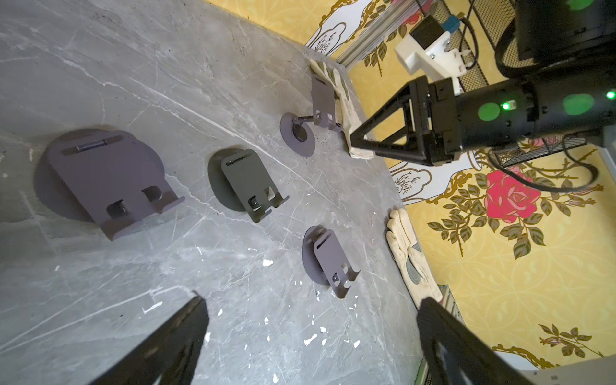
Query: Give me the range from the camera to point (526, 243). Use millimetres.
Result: 536 millimeters.
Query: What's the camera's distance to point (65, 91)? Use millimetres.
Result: 193 millimeters.
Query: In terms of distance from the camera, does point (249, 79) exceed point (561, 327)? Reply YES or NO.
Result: NO.
